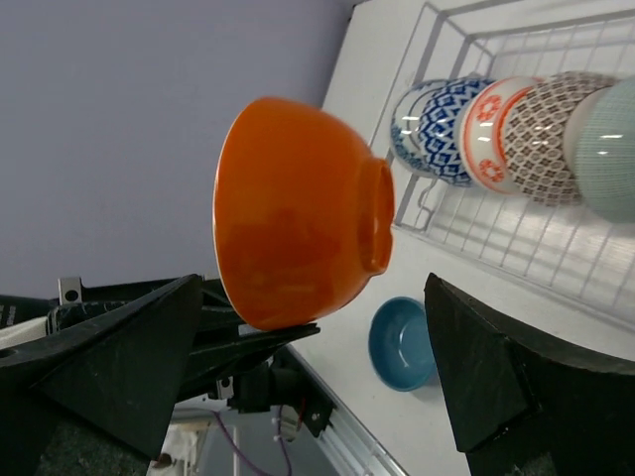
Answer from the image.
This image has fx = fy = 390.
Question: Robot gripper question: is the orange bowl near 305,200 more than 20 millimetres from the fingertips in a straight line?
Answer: Yes.

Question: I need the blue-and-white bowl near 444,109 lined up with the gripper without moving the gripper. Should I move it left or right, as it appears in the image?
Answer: Left.

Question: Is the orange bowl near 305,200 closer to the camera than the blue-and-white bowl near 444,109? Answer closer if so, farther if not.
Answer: Closer.

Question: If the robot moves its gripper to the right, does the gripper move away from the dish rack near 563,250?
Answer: No.

